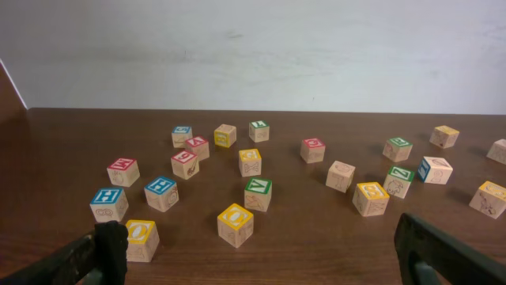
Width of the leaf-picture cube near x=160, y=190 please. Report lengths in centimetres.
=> 4.6
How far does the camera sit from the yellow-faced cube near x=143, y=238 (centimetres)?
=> 26.3
